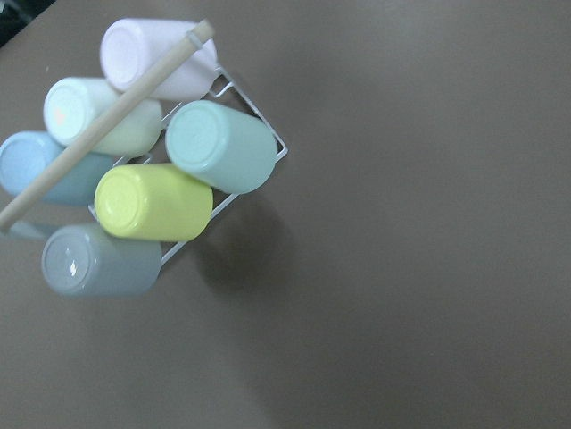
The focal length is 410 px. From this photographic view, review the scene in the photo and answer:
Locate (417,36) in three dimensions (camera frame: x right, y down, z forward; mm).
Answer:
(137, -189, 434)

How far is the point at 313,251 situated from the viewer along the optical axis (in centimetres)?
44.3

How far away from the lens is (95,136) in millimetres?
328

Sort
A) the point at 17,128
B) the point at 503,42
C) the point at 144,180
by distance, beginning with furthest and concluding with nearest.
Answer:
the point at 17,128 > the point at 503,42 > the point at 144,180

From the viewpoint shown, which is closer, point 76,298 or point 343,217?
point 343,217

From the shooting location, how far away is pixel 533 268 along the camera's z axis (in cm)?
38.8

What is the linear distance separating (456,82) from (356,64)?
0.342 feet

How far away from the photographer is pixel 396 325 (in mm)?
415

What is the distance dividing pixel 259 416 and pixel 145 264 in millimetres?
210

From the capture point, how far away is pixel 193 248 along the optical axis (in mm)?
480

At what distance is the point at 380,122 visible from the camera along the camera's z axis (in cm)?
43.6

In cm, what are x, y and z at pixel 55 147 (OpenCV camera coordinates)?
(-19.5, -5.9, 35.2)

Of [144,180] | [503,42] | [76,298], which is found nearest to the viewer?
[144,180]

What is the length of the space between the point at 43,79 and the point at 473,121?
0.539 meters

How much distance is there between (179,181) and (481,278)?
29.4cm

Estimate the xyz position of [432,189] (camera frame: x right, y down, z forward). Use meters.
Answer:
(0.147, -0.028, 0.418)

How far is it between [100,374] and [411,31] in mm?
525

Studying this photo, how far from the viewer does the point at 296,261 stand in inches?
17.61

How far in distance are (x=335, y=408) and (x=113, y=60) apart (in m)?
0.385

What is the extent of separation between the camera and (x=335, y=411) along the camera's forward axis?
1.390ft

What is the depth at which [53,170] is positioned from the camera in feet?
1.084

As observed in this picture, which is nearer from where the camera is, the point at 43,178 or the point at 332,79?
the point at 43,178

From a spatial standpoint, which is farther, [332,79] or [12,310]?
[12,310]
